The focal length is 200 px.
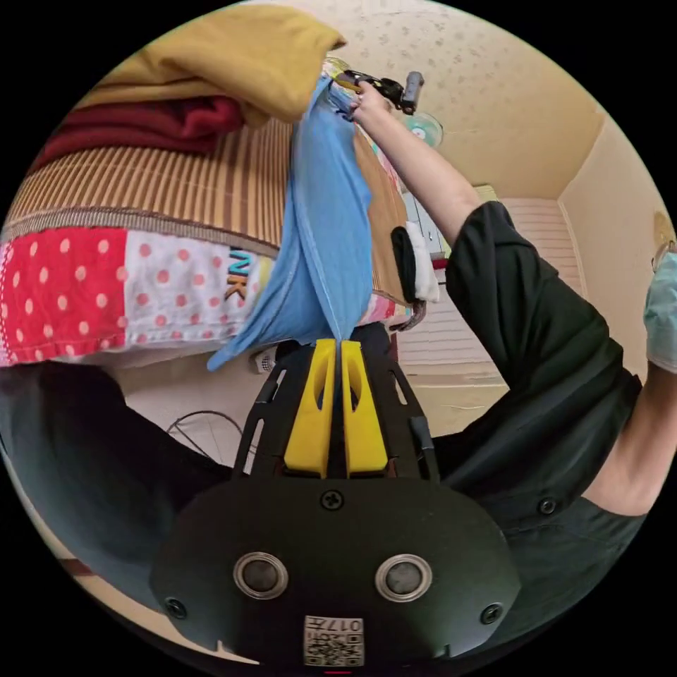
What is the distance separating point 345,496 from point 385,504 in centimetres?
1.2

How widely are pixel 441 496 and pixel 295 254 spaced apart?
27.3cm

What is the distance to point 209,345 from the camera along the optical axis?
8.62 inches

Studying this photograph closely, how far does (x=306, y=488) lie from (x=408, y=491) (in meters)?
0.030

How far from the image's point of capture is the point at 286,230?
0.225m

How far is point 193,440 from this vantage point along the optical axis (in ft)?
2.313

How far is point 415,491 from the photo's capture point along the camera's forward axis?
0.155 feet

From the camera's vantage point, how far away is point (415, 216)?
6.970 ft

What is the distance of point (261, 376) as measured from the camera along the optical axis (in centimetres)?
103.3

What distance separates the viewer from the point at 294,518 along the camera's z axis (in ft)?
0.135

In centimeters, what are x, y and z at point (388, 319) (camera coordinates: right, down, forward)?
(17.5, -10.2, 74.9)

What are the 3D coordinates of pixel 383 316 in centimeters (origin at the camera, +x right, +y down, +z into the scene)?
(13.8, -10.0, 66.2)

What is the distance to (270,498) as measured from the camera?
45mm

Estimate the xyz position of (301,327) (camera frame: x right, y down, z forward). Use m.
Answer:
(-0.068, -0.030, 0.321)

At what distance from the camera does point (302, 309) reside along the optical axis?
0.295 m
